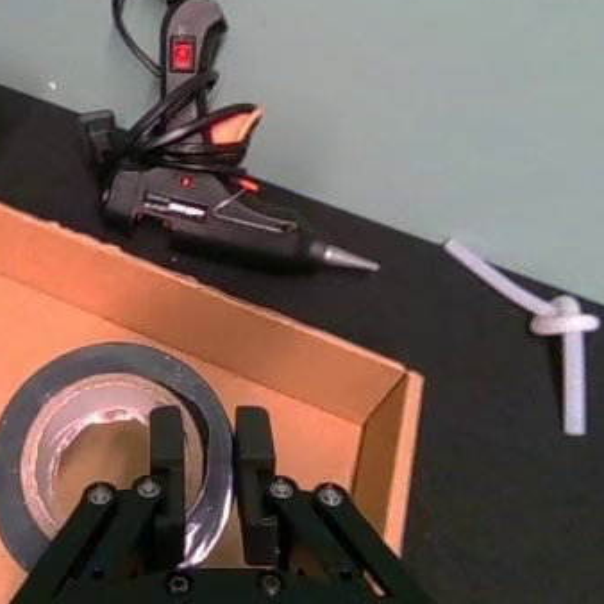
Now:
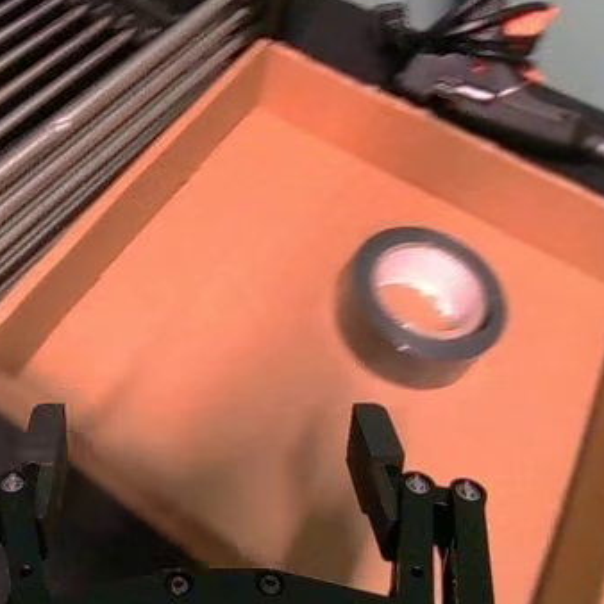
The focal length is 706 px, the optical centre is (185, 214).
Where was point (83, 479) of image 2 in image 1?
out of view
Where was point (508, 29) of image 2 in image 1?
[214, 135]
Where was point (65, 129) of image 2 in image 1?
out of view
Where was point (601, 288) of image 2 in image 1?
[337, 423]
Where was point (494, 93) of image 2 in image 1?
[206, 209]
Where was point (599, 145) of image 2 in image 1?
[324, 253]
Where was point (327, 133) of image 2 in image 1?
[22, 274]
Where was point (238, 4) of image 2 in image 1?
out of view
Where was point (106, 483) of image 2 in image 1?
out of view
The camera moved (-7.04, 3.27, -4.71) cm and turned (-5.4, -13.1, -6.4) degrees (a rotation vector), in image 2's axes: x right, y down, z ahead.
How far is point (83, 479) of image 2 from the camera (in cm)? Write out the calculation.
In image 1: out of view, so can't triangulate
Depth ≈ 24.1 cm
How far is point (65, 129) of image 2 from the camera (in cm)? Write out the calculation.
In image 1: out of view, so can't triangulate
Depth ≈ 23.8 cm
